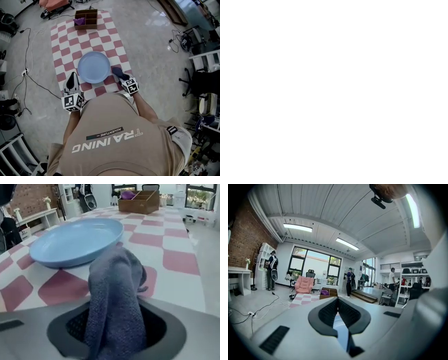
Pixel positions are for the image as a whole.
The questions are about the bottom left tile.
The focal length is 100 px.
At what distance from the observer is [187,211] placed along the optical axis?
6.418 ft

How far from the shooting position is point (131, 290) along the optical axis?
8.2 centimetres

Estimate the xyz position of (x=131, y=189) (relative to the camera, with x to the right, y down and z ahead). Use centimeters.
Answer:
(73.0, -282.9, 260.0)

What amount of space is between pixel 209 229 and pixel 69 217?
4.270 metres

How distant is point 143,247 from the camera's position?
213 mm

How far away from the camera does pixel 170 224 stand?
0.286 metres

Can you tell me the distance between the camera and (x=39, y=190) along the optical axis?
187.0cm

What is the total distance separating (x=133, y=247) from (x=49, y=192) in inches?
138.75

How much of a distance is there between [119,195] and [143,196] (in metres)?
3.424

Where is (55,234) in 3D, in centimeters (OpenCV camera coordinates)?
(-18.4, -11.5, 29.3)

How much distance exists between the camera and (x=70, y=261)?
0.163 m

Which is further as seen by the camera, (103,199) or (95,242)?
(103,199)

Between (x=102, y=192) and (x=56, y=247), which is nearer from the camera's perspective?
(x=56, y=247)

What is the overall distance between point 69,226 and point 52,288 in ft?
0.824

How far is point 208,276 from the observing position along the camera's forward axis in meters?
0.970

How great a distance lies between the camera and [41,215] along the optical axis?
1898 millimetres

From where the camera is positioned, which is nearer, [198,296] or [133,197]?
[198,296]
